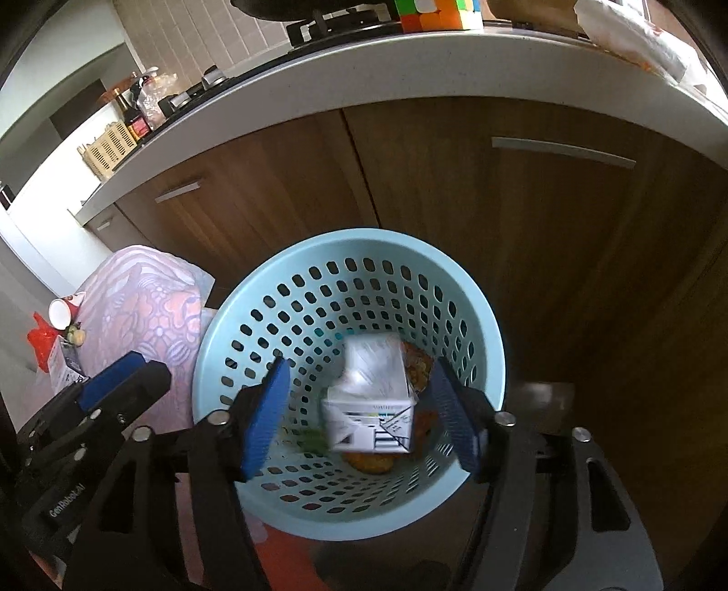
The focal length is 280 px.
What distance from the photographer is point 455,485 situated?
131 mm

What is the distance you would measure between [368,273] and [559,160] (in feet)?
0.739

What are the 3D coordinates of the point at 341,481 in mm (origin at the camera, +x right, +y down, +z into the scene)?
(-26, 211, 268)

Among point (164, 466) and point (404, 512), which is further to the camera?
point (404, 512)

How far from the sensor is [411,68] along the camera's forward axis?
0.487 feet

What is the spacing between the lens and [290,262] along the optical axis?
0.285 m

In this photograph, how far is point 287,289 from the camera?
309 mm

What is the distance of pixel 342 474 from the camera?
30.0 cm

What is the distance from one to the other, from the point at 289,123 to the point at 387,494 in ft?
1.142

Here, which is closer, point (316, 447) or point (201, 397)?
point (201, 397)

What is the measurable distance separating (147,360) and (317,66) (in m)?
0.299

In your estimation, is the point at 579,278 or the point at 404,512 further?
the point at 579,278

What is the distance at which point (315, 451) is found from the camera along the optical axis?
330 millimetres

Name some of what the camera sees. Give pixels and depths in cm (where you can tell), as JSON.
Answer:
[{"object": "red bag", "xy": [41, 341]}, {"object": "white carton", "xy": [373, 395]}, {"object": "light blue perforated trash basket", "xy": [272, 313], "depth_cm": 30.8}, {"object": "pink floral cloth", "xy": [145, 304], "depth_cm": 24.4}, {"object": "paper cup", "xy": [62, 312]}]

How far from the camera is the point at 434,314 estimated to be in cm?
28.0

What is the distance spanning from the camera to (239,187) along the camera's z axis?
1.054ft

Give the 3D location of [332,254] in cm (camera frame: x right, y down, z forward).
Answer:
(-3.2, -4.2, 28.6)

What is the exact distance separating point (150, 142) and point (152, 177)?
0.262 ft
